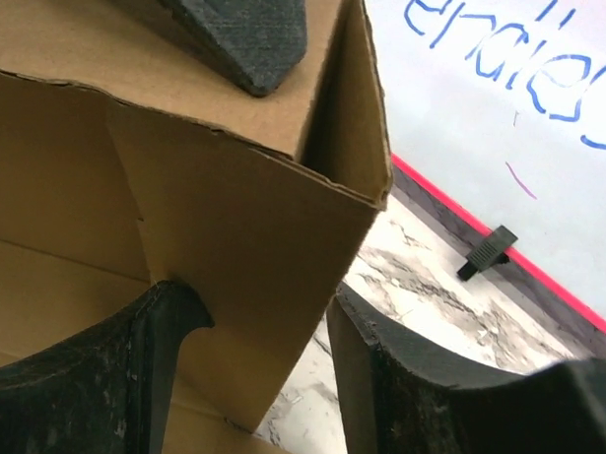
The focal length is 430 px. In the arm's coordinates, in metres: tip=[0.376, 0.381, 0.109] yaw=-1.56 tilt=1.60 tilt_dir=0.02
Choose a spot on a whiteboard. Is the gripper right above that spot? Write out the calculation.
Whiteboard: at (533, 80)
Spot straight below the gripper: (252, 289)
Gap right in the image: about 0.177 m
Gap up in the image: about 0.171 m
Image right, in the arm's axes = (cos(yaw), sin(yaw)) = (cos(-1.56), sin(-1.56)) = (0.011, -1.000)
Image up, in the arm's axes = (-sin(yaw), cos(yaw)) = (1.000, 0.011)
Move = gap right * image right + gap up * image up = 0.177 * (0.011, -1.000) + 0.171 * (1.000, 0.011) = (0.173, -0.175) m
New position = tip + move = (0.376, 0.381) + (0.173, -0.175) = (0.549, 0.206) m
Distance to move = sqrt(0.173^2 + (-0.175)^2) = 0.246 m
Lined up (within 0.02 m)? 0.246 >= 0.02, so no
